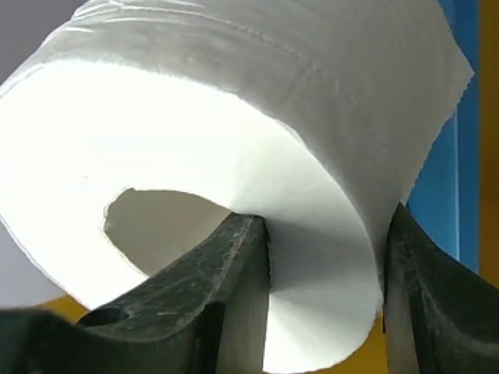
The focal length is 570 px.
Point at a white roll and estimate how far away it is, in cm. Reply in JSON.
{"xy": [272, 69], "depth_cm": 11.1}
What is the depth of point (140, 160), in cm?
12.0
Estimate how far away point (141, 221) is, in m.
0.148
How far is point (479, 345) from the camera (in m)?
0.033
